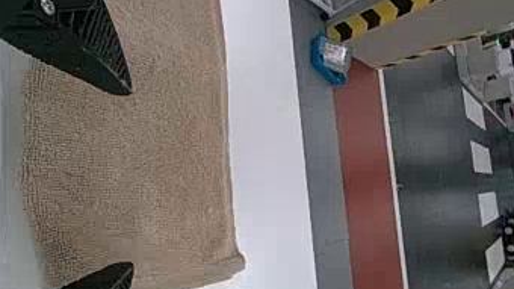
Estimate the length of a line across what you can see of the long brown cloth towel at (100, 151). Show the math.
Real size ≈ 16.5 cm
Edge pixels: (22, 158), (226, 140)
Size in the image = √((226 - 22)² + (158 - 140)²) = 205 px
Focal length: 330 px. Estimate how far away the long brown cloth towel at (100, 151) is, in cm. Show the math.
Distance from the camera = focal length × real size / size in the image = 330 × 16.5 / 205 = 26.6 cm
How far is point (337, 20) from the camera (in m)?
2.122
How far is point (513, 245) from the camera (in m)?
6.916
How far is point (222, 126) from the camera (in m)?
0.324
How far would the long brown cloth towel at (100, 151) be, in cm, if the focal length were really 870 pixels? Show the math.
Distance from the camera = focal length × real size / size in the image = 870 × 16.5 / 205 = 70.0 cm
